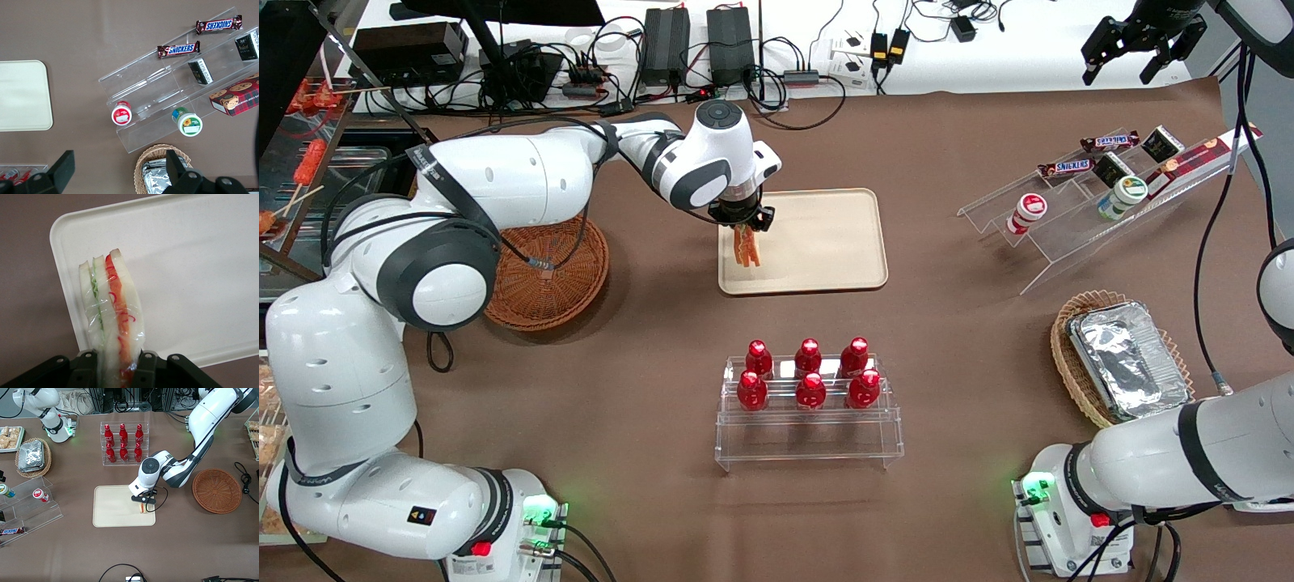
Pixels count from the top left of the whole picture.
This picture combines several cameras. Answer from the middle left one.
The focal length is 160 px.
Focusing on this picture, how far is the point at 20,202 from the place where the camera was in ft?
0.719

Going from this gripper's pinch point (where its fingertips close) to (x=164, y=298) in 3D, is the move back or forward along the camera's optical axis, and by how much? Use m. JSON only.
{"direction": "forward", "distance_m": 0.082}

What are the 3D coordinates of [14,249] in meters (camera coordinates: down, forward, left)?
(-0.063, 0.227, 0.169)

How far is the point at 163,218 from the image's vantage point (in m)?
0.229

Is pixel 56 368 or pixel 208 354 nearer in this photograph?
pixel 56 368

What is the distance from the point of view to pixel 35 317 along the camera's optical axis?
241 mm

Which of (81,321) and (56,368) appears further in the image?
(81,321)

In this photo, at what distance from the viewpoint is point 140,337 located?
13.4 cm

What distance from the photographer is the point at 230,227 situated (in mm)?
235

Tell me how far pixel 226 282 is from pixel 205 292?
0.036 meters

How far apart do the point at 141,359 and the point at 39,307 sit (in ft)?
0.641

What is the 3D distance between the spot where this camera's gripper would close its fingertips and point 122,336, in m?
0.038

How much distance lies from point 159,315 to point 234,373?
0.169 m

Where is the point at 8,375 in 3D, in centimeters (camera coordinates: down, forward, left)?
(13.1, 25.1, 19.4)

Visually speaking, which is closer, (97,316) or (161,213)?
(97,316)

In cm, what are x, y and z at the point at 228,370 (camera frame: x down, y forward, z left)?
(13.3, 26.7, -16.7)

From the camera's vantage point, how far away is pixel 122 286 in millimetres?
145

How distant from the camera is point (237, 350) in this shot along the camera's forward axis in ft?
0.860

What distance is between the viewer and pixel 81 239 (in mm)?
226

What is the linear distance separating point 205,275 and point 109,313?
17.7 cm

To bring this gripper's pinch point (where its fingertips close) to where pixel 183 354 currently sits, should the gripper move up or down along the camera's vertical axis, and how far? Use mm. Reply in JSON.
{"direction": "down", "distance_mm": 49}

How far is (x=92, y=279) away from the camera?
155mm

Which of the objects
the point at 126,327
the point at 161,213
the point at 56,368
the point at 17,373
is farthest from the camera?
the point at 17,373

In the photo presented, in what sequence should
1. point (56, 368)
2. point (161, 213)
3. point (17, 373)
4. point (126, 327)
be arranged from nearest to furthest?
point (56, 368)
point (126, 327)
point (161, 213)
point (17, 373)

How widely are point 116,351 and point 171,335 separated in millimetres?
152

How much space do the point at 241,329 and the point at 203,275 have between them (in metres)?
0.113

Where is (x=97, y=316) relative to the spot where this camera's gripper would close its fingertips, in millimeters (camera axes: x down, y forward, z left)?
(-31, -23, 18)
